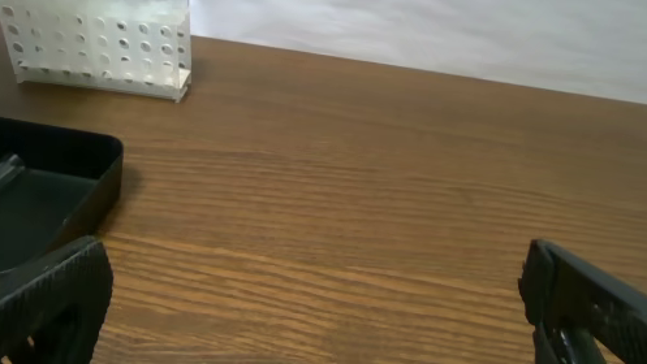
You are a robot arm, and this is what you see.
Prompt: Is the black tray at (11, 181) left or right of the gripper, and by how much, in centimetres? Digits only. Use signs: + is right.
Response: -24.3

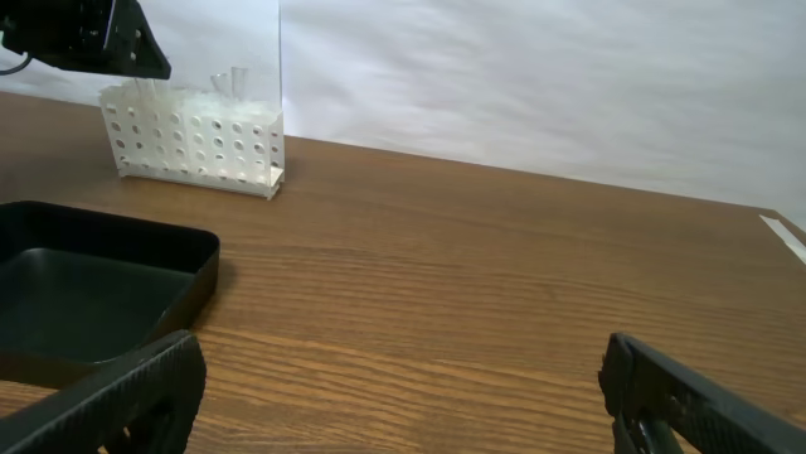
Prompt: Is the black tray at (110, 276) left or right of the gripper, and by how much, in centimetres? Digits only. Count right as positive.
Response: -24.1

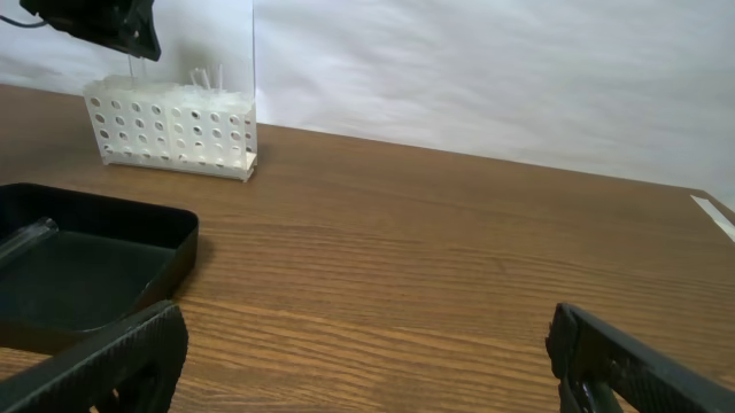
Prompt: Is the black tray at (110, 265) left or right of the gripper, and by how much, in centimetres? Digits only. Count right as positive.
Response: -22.4

